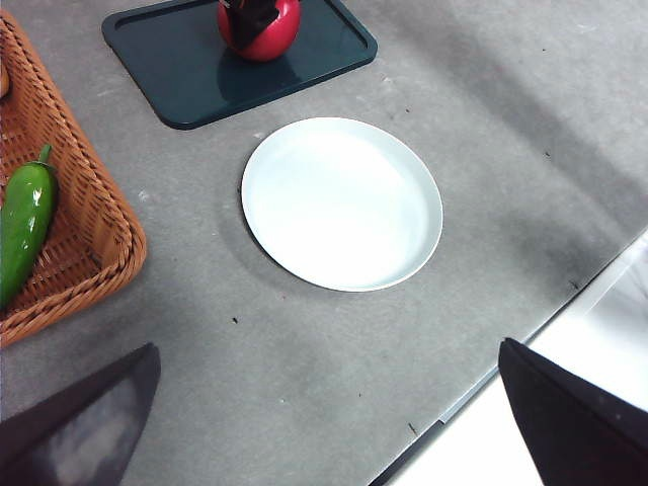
Measured at the fingertips, my distance to the tray near (194, 81) is 16 inches.
Measured at the fingertips, my distance to the brown wicker basket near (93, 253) is 11 inches.
Measured at the fingertips, my distance to the green pepper is 12 inches.
Measured at the fingertips, my distance to the plate near (342, 208) is 12 inches.
